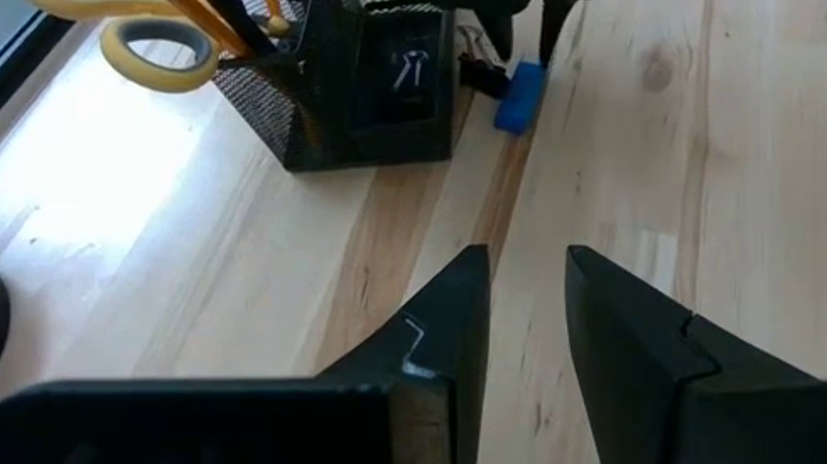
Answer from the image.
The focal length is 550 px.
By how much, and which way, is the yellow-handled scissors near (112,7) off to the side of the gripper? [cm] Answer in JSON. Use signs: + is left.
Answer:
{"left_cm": 15.1}
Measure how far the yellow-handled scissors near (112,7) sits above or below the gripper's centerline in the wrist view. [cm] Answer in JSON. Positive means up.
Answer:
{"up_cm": 4.6}
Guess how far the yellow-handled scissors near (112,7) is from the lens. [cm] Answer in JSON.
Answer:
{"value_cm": 20.3}
